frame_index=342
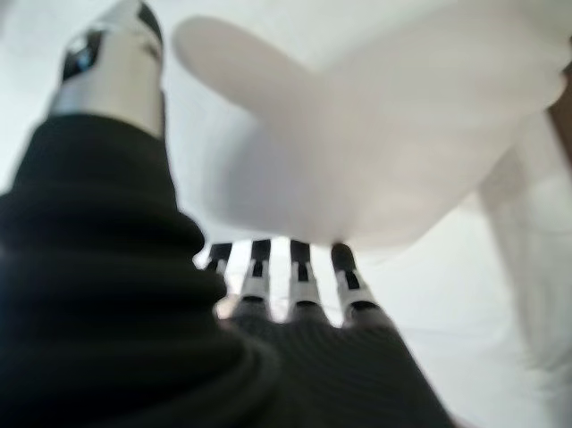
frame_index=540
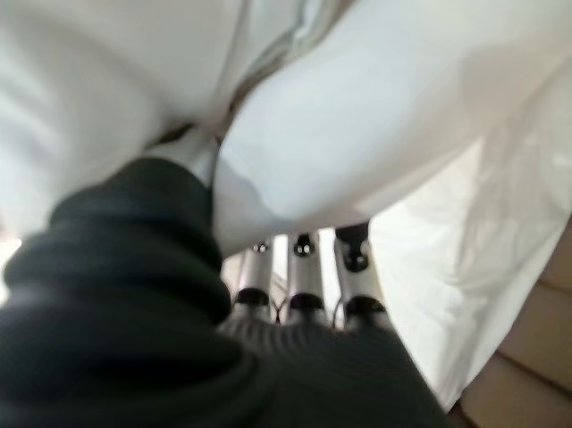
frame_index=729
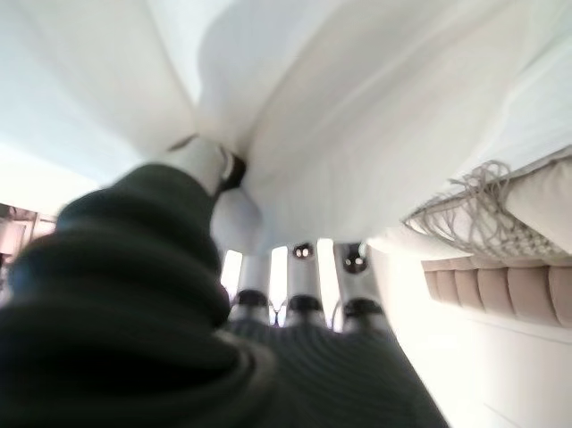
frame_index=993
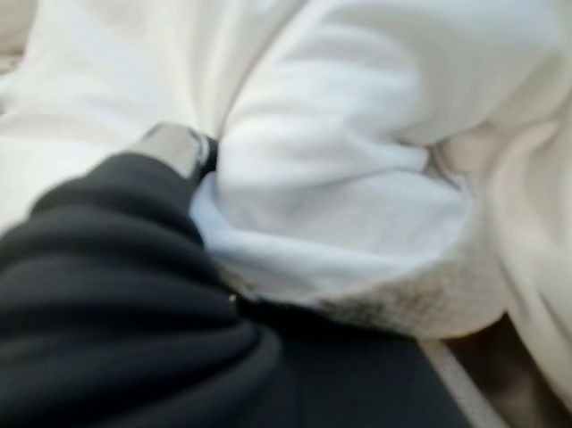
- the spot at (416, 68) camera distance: 9 cm
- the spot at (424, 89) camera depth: 9 cm
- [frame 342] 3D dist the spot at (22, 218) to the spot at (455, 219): 37 cm
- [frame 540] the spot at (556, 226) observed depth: 33 cm
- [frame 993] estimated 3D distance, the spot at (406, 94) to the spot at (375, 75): 1 cm
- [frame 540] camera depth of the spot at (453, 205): 30 cm
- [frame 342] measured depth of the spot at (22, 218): 6 cm
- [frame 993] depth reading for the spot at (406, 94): 9 cm
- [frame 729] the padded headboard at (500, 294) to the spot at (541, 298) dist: 19 cm
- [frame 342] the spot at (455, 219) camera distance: 32 cm
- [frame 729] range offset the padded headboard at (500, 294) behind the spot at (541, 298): 18 cm
